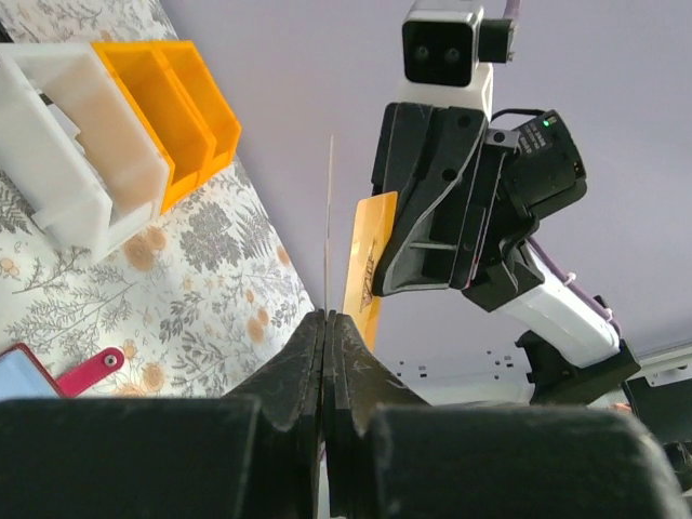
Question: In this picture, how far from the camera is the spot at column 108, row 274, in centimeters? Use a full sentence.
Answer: The camera is separated from the spot at column 108, row 274 by 46.2 cm.

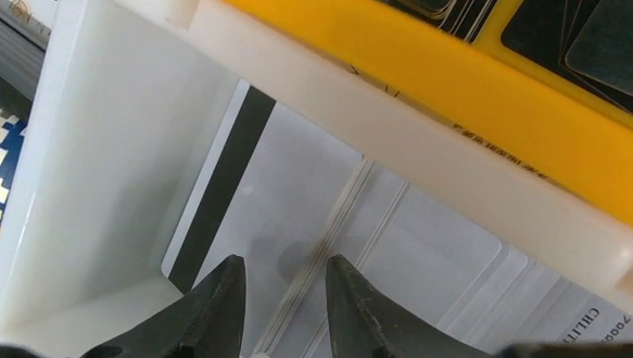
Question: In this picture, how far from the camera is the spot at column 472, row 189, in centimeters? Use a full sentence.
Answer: The camera is separated from the spot at column 472, row 189 by 7.2 cm.

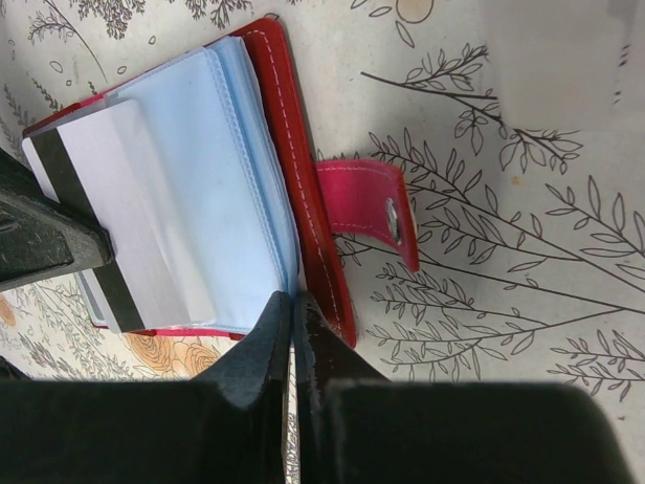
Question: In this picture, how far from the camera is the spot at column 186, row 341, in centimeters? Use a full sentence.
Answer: The camera is separated from the spot at column 186, row 341 by 20.2 cm.

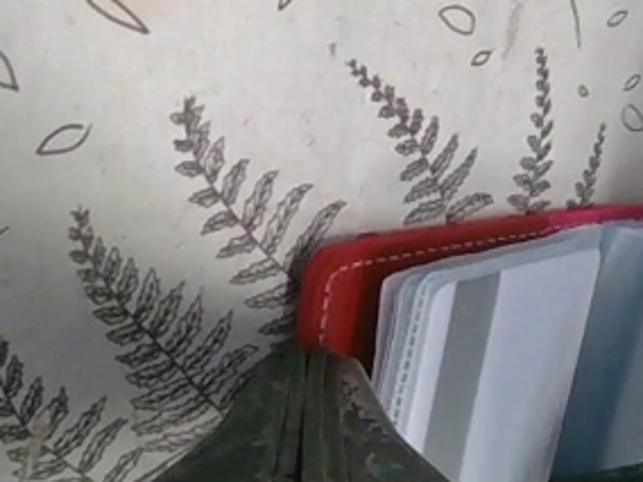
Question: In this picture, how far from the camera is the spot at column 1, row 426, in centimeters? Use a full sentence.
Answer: The camera is separated from the spot at column 1, row 426 by 12.2 cm.

